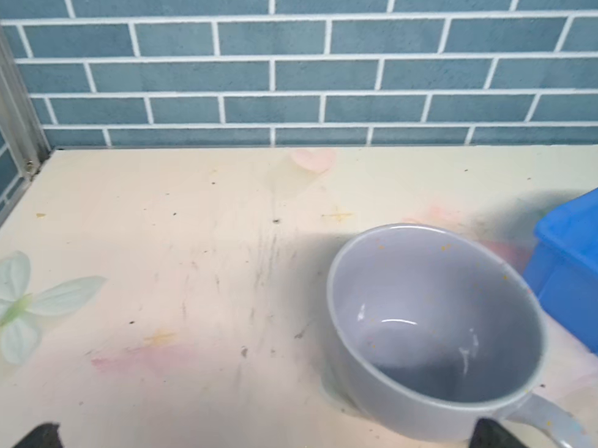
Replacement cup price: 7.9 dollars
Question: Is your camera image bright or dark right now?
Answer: It's bright, with the pale surface well lit.

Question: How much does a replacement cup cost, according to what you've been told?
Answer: 7.9 dollars

Question: What's nearer the camera in this picture, the surface at (38,389) or the surface at (35,76)?
Answer: surface at (38,389)

Question: Is the surface at (573,384) at a shallower depth than the grey cup seen at (389,393)? True or false?
Answer: False.

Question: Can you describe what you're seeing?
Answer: I see a greyish-lavender cup with a handle on a pale, marked surface with a floral print, with part of a blue plastic object to the right and a blue-grey brick-patterned wall behind.

Question: What's the as-the-crow-flies distance from the surface at (573,304) to the surface at (168,103)? I need it in millimetres. Roughly is fine. Just the number.
Answer: 435

